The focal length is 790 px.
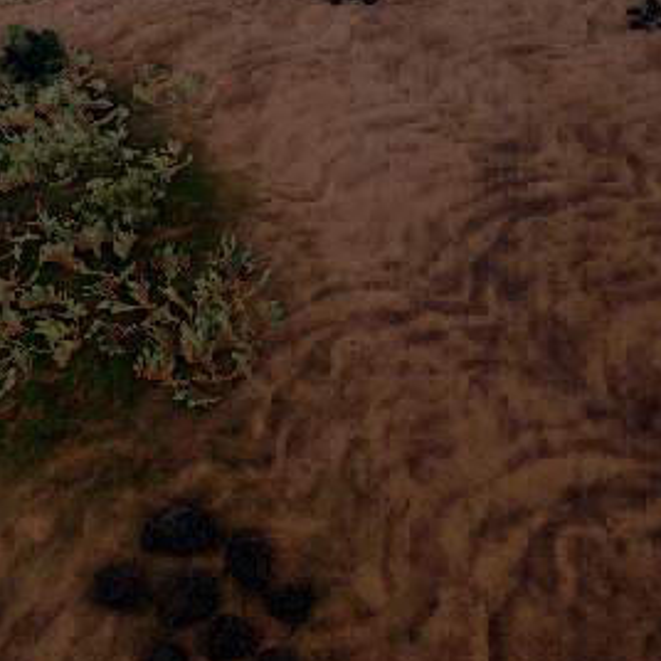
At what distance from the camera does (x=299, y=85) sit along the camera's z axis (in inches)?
240

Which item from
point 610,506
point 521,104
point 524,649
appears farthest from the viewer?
point 521,104

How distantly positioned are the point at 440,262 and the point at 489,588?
1857 mm

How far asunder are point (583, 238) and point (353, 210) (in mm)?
1364

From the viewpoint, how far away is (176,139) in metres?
5.72

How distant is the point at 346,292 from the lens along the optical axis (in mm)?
4501

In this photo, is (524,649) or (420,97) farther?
(420,97)

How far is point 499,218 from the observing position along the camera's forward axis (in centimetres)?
479

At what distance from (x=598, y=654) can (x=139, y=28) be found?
630 cm

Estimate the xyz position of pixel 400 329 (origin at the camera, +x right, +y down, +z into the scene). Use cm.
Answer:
(35, -4, 424)

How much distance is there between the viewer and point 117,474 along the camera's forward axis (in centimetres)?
380

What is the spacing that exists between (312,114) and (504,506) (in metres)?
3.37

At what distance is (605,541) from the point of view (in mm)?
3403

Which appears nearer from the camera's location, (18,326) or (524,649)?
(524,649)

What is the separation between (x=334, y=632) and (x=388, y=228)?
2.39 m

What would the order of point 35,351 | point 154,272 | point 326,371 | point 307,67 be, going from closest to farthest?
point 326,371
point 35,351
point 154,272
point 307,67

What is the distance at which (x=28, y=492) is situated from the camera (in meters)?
3.78

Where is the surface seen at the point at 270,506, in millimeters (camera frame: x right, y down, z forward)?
(-279, 728, 3636)

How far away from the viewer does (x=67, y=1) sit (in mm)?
7847

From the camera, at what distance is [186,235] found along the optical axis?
4.97m

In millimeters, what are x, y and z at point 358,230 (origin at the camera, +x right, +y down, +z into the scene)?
(163, -646, 4861)

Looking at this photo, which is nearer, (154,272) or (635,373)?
(635,373)

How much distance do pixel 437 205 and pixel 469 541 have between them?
2.20 meters
